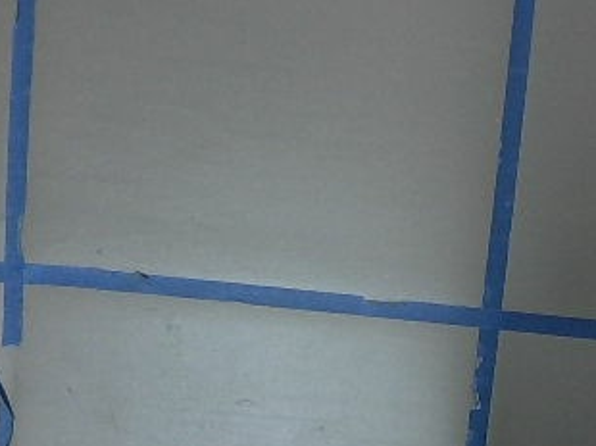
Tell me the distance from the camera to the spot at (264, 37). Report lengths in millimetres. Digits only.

449

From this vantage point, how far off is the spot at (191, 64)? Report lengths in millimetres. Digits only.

455

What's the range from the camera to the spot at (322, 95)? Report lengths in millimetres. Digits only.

444

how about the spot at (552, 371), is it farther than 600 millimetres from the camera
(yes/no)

No

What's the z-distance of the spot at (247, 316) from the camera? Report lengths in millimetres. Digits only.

454

